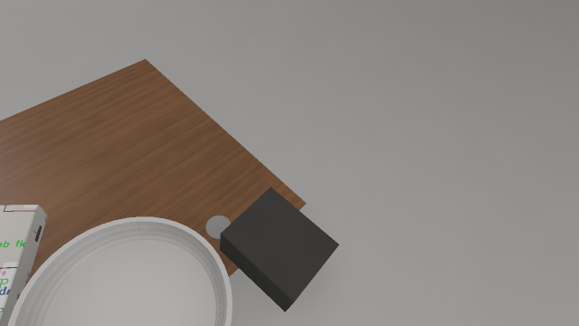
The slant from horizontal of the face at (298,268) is 0 deg.
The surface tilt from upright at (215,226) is 90 deg.
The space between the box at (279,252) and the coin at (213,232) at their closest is 0.4 cm.
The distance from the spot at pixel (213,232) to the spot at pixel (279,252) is 6.7 cm.
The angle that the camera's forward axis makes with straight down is 36 deg.
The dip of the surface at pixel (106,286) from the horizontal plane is 0 deg.
